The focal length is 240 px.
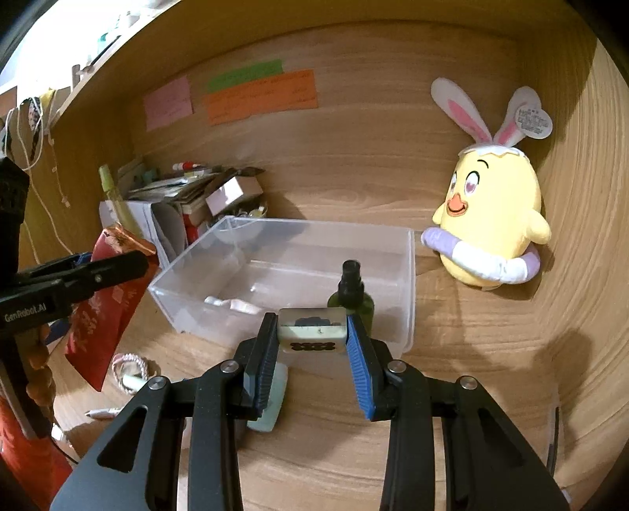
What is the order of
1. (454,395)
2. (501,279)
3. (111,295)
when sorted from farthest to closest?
(501,279), (111,295), (454,395)

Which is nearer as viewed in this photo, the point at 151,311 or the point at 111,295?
the point at 111,295

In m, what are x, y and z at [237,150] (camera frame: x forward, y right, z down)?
(0.390, -0.129, -0.199)

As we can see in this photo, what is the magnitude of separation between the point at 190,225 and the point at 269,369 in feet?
1.200

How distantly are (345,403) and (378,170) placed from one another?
320 millimetres

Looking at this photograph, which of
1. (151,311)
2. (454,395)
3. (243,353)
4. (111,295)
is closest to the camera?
(454,395)

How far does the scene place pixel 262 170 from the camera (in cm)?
39.2

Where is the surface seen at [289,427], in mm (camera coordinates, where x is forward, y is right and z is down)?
(169, -17, 140)

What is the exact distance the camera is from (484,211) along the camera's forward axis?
200mm

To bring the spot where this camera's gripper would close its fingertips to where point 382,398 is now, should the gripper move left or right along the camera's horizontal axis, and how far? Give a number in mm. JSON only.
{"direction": "right", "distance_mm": 22}

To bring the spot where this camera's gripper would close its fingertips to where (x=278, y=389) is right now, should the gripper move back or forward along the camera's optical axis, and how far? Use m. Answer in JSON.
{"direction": "forward", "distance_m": 0.055}

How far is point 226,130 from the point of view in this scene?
0.372 metres

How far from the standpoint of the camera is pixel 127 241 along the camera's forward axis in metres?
0.144

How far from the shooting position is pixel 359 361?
0.283 feet

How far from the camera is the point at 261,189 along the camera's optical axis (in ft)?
1.371

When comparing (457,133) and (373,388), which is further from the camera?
(457,133)

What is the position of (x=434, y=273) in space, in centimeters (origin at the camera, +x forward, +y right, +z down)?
(30.2, 17.1, 1.7)

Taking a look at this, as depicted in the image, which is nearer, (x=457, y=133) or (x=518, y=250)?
(x=518, y=250)

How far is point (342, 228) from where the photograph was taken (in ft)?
0.944

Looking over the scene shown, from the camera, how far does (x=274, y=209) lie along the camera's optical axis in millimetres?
440

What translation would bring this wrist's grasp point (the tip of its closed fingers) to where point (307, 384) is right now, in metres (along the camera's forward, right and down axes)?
(0.074, -0.003, 0.077)

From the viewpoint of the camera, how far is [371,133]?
31.7cm

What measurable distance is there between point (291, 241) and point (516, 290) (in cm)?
32.7

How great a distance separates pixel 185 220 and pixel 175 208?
31 millimetres

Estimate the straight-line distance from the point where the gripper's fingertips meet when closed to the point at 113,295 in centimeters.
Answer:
14.1

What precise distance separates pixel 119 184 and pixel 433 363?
58.8 centimetres

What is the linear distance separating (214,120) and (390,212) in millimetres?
353
